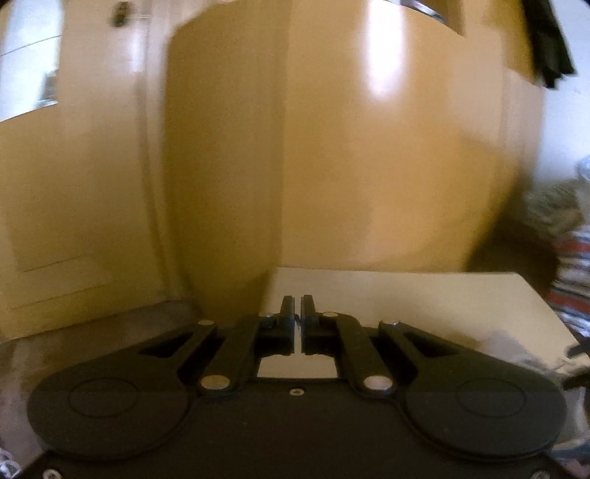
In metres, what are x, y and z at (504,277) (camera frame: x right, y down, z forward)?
(0.533, 0.101, 0.551)

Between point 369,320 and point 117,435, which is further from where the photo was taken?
point 369,320

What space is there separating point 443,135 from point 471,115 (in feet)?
0.541

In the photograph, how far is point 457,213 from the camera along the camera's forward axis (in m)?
0.679

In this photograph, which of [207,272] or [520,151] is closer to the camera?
[207,272]

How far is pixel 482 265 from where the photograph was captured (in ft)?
3.222

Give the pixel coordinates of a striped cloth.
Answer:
[575, 265]

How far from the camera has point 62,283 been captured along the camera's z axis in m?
0.635

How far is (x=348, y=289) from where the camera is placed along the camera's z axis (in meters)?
0.517

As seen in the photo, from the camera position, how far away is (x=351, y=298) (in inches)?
19.40

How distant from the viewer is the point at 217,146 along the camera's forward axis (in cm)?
54.5

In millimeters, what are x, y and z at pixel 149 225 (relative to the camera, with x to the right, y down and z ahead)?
(-445, -38, 750)

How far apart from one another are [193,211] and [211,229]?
81mm

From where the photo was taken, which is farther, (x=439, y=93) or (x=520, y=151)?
(x=520, y=151)

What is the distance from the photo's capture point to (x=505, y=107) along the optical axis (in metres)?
0.681

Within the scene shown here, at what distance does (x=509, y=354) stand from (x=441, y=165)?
44.1 centimetres

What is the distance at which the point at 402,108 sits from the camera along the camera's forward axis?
454 mm

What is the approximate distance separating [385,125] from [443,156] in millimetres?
193
